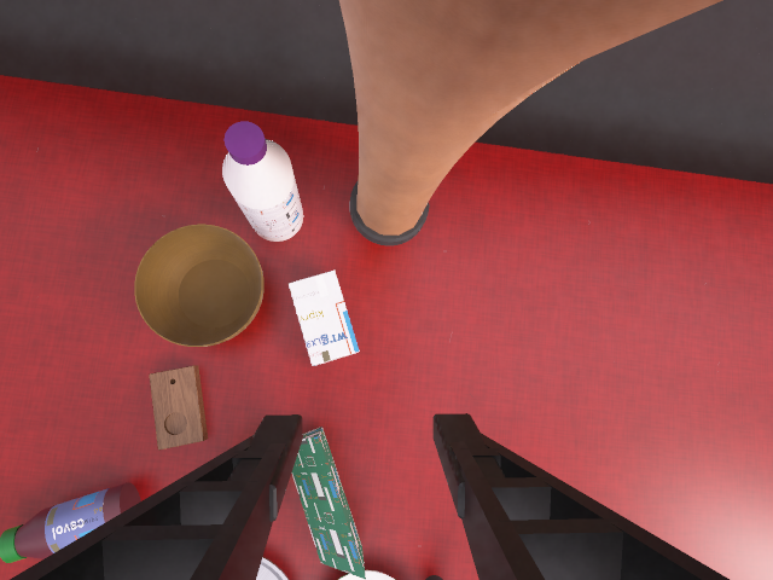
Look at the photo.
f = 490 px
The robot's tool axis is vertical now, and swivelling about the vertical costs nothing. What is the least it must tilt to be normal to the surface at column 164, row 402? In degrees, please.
0°
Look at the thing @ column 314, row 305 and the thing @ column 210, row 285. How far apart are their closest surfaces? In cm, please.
2.5 centimeters
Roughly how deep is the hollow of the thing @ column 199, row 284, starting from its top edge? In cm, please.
5.5 centimeters
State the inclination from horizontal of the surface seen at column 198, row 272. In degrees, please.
1°
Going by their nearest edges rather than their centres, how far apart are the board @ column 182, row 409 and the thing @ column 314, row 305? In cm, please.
11.6 centimeters
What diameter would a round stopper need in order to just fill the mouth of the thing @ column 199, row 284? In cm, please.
11.8 centimeters
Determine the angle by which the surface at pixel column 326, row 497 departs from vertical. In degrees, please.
28°
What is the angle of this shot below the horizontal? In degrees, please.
79°
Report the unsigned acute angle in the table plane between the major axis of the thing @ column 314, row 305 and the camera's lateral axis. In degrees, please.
72°
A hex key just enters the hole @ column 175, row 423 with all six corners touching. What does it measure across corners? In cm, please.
2.2 centimeters
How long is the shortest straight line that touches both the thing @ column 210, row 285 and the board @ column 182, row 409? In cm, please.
2.9 centimeters
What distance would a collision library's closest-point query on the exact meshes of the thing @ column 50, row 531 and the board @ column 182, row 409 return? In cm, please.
3.9 centimeters
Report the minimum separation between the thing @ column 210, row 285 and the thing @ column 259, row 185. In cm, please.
2.0 centimeters
